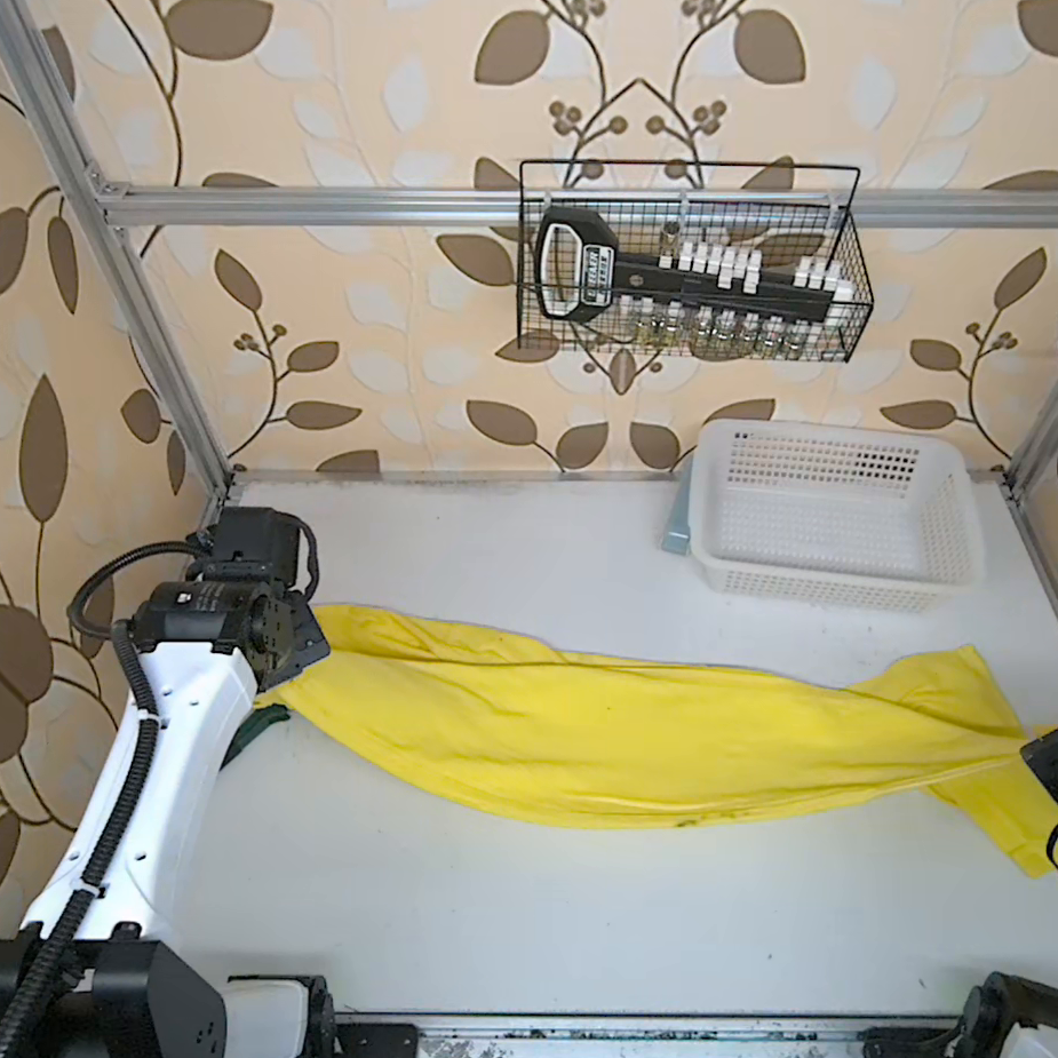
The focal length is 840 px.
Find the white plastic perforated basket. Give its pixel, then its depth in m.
(870, 522), 1.180 m
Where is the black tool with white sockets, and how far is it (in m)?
(581, 275), 0.872 m
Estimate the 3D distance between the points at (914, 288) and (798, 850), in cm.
67.8
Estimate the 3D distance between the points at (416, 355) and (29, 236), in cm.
43.2
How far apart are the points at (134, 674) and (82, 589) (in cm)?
23.6
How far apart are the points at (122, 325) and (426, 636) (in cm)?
53.5
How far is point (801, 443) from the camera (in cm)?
115.9
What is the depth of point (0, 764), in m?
0.811
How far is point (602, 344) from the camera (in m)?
1.128
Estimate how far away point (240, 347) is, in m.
1.099
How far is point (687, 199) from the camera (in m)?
0.915
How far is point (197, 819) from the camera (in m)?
0.483
